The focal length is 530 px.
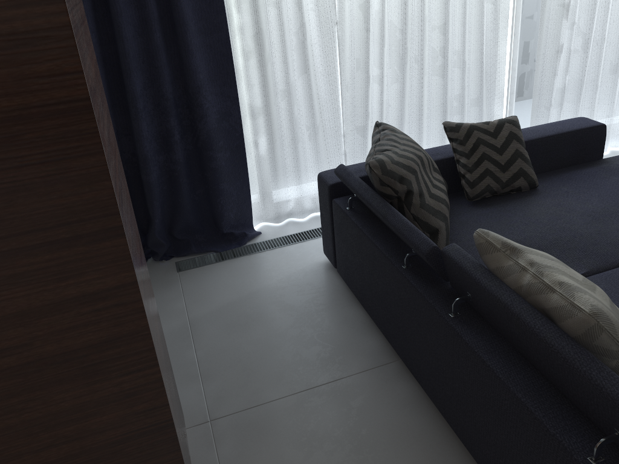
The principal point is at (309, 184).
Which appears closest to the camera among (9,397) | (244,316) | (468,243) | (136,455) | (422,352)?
(9,397)

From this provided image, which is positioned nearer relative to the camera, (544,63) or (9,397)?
(9,397)

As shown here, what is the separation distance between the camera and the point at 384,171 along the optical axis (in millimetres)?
2036

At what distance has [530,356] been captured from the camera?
1411mm

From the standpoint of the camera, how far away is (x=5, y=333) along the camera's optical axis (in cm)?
113

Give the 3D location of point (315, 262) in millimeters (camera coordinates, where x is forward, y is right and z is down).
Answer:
(2800, 33, 410)

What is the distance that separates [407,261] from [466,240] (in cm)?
48

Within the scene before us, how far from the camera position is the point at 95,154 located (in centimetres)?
106

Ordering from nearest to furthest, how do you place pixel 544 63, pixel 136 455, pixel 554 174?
pixel 136 455
pixel 554 174
pixel 544 63

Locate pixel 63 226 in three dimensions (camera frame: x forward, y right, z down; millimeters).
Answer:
(1091, -503, 87)

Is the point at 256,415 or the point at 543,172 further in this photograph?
the point at 543,172

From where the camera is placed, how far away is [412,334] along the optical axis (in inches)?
74.7

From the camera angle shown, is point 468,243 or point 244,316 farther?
point 244,316

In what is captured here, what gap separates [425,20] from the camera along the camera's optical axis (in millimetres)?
3038

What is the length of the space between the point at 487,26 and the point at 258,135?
153cm

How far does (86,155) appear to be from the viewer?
1.06m

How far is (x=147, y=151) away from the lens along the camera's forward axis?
2.68m

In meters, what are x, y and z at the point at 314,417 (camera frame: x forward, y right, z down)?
(1.88, 0.02, 0.82)

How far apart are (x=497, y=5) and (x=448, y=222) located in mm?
1633

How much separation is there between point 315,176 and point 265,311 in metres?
0.99

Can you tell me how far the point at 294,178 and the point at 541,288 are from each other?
6.29 ft

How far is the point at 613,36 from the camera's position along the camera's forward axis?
3.48 meters

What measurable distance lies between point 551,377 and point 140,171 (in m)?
2.11
